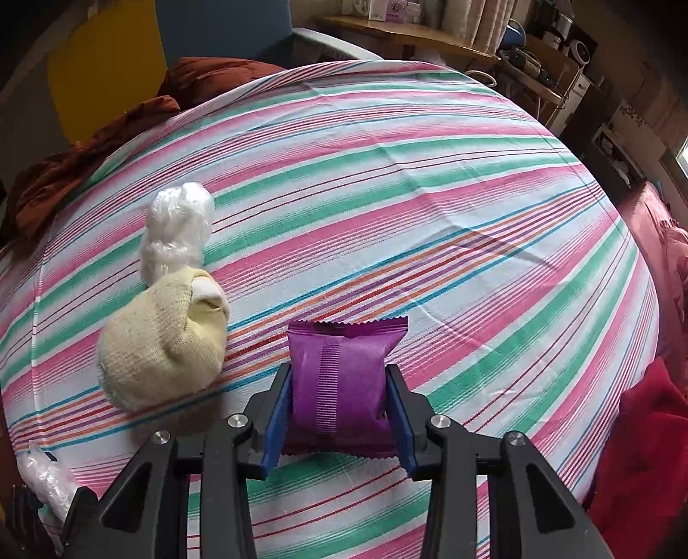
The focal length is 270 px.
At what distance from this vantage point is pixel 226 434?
0.069 m

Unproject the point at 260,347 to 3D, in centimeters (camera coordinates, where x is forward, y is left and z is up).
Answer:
(13.4, 4.1, -2.5)

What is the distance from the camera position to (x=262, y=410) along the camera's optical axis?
0.083 meters

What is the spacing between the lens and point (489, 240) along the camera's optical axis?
0.169 metres

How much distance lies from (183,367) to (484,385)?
0.154 m

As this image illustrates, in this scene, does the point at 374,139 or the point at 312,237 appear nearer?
the point at 312,237

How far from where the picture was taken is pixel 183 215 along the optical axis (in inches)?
5.07

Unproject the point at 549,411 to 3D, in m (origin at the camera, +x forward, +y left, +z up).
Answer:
(0.122, -0.140, -0.074)

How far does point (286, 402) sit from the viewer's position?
0.095 meters

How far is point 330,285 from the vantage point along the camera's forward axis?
15.0 centimetres

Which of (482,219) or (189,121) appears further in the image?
(189,121)

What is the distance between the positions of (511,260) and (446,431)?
0.496 feet

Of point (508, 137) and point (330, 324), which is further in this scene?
point (508, 137)

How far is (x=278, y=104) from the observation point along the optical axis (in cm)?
22.9

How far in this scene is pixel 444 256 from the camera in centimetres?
16.2

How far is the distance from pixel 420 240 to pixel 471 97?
33.6 cm

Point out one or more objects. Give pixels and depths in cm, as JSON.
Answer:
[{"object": "purple foil sachet", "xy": [345, 382], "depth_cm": 10.1}, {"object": "rolled cream sock", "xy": [164, 345], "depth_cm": 9.2}]

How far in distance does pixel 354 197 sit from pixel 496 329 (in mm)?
130
